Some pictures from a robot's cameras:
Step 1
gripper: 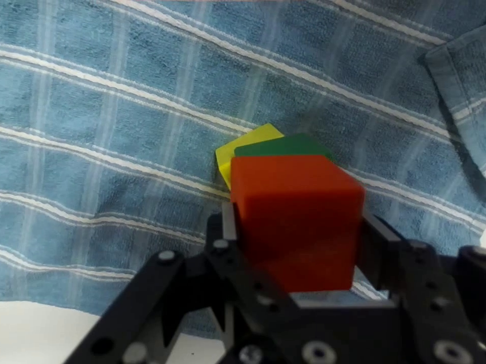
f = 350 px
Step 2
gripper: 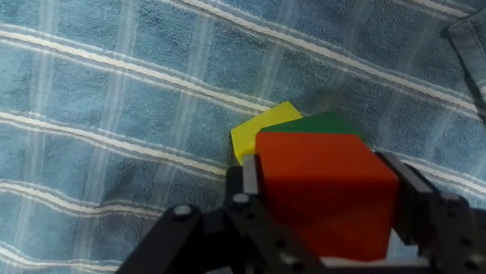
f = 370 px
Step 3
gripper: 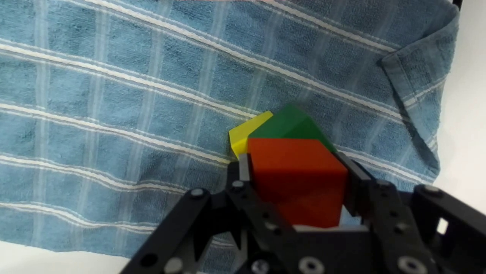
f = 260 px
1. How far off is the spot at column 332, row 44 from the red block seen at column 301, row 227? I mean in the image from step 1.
Roughly 16.7 cm in a straight line.
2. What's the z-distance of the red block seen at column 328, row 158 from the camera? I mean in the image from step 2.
Estimated at 15.2 cm.
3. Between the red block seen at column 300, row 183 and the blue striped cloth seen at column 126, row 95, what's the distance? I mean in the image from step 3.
It's about 19.9 cm.
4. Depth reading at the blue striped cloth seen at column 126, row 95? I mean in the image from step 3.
It's about 25.7 cm away.
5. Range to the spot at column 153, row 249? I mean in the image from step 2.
Approximately 10.0 cm.
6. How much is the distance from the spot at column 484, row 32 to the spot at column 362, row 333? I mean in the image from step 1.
Around 24.8 cm.
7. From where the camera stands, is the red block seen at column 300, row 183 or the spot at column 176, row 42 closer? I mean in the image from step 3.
The red block seen at column 300, row 183 is closest.
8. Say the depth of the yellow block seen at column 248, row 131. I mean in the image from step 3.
Roughly 25.6 cm from the viewpoint.
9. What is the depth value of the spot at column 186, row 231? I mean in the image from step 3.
The depth is 9.3 cm.
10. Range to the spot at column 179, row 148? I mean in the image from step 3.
The camera is 27.8 cm from the spot at column 179, row 148.
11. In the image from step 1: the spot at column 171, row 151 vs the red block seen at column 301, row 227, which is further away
the spot at column 171, row 151
